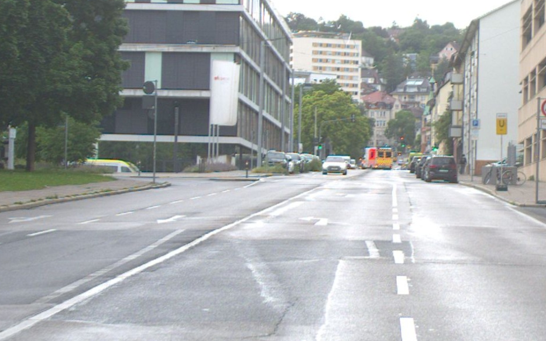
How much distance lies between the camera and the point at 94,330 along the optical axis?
54.2ft

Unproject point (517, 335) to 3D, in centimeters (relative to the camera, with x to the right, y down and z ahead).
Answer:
(204, 137, 1673)

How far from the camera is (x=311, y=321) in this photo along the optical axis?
57.3 ft

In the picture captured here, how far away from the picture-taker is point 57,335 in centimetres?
1603

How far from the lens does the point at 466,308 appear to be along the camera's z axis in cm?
1926

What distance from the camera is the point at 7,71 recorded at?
78.1 metres

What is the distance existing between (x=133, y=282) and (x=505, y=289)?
161 inches

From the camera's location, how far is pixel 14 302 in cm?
1943

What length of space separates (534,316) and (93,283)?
18.2 ft

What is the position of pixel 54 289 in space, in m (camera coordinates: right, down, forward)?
(-2.31, 1.25, 21.15)

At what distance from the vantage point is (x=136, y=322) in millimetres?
17533

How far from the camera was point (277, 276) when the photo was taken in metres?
23.5

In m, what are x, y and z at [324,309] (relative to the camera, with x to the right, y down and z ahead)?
(0.48, 1.30, 18.94)

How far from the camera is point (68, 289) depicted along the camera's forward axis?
21.2 metres
